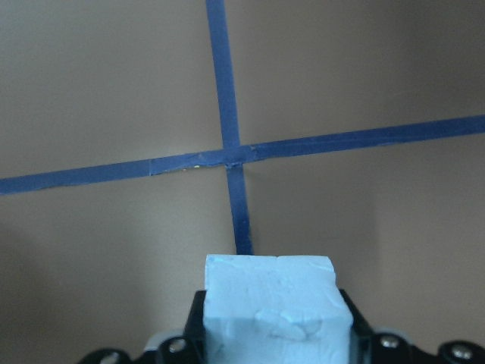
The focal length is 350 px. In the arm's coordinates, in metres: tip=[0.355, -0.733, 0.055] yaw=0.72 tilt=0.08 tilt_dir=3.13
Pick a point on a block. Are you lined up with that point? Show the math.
Block: pixel (276, 310)
Going straight down, the gripper lands at: (269, 273)
Gap right in the picture ≈ 0.002 m
Gap up in the picture ≈ 0.014 m (measured in the arm's xy plane; from this camera angle, the point appears below the landing spot)
Picture right, in the arm's axes = (cos(yaw), sin(yaw)) = (cos(0.72), sin(0.72)) = (0.752, 0.659)
Picture up, in the arm's axes = (-sin(yaw), cos(yaw)) = (-0.659, 0.752)
Move = gap right × picture right + gap up × picture up = 0.002 × (0.752, 0.659) + 0.014 × (-0.659, 0.752) = (-0.008, 0.012) m
Target = tip + move = (0.355, -0.733) + (-0.008, 0.012) = (0.347, -0.721) m
Length of the move = √((-0.008)² + 0.012²) = 0.014 m
Lined up (within 0.02 m)? 0.014 < 0.02, so yes
